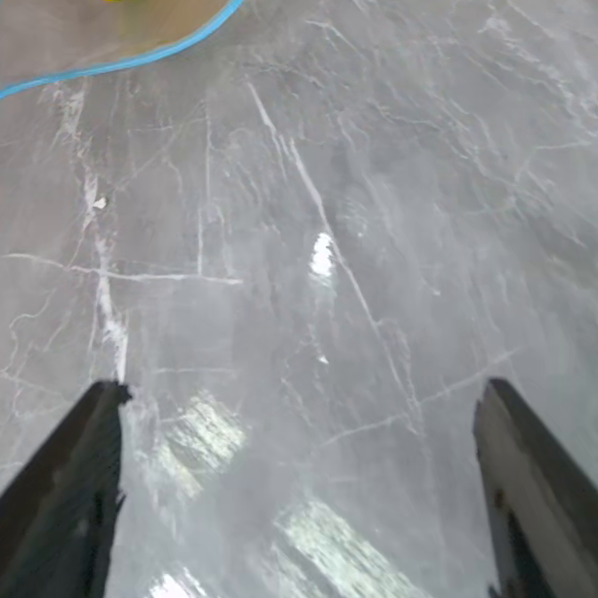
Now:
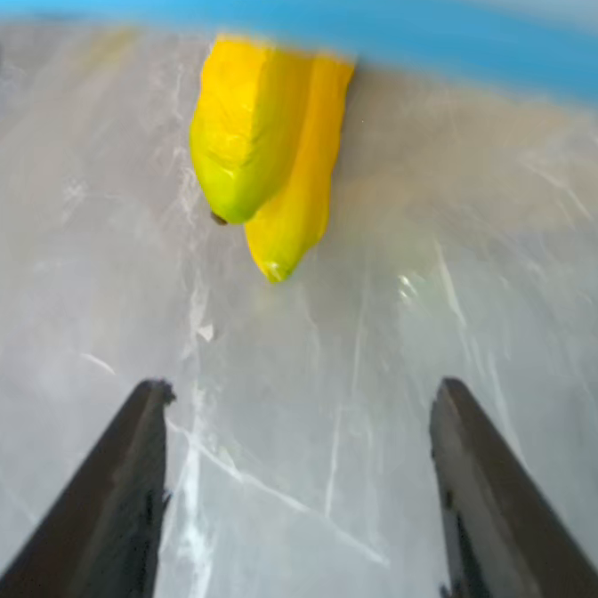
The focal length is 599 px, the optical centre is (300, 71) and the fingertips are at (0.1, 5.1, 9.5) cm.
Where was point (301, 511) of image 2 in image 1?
[182, 278]
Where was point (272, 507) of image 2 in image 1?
[163, 285]
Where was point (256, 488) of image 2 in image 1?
[150, 279]
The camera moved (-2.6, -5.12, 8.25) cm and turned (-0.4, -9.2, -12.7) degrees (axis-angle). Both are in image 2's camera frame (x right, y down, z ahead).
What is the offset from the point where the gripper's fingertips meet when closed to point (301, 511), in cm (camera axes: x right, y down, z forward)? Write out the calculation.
Match in image 1: (182, 278)
Lens distortion: small
Without the rotation = (182, 278) rotated by (0.4, 9.2, 12.7) degrees = (238, 249)
Parallax in y = 249 − 511 = -262 px
Pixels from centre = 249 − 71 = 178 px
Depth = (focal length × move down − pixels from centre × move ahead) / parallax = (599 × (-5.12) − 178 × 8.25) / (-262) = (-3066.88 − 1468.5) / (-262) = -4535.38 / (-262) = 17.3 cm
Right of the camera ≈ 0.0 cm
Down from the camera ≈ 11.9 cm
Offset = (right, down, depth) − fingertips = (0.0, 11.9, 17.3) − (0.1, 5.1, 9.5) = (-0.1, 6.8, 7.8) cm
Between the fingers? no
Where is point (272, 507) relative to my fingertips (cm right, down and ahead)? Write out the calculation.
Match in image 1: (163, 285)
Lens distortion: small
Without the rotation = (163, 285) rotated by (0.4, 9.2, 12.7) degrees = (219, 250)
Parallax in y = 250 − 507 = -257 px
Pixels from centre = 250 − 71 = 179 px
Depth = (focal length × move down − pixels from centre × move ahead) / parallax = (599 × (-5.12) − 179 × 8.25) / (-257) = (-3066.88 − 1476.75) / (-257) = -4543.63 / (-257) = 17.7 cm
Right of the camera ≈ -0.8 cm
Down from the camera ≈ 12.1 cm
Offset = (right, down, depth) − fingertips = (-0.8, 12.1, 17.7) − (0.1, 5.1, 9.5) = (-0.9, 7.0, 8.2) cm
Between the fingers? no
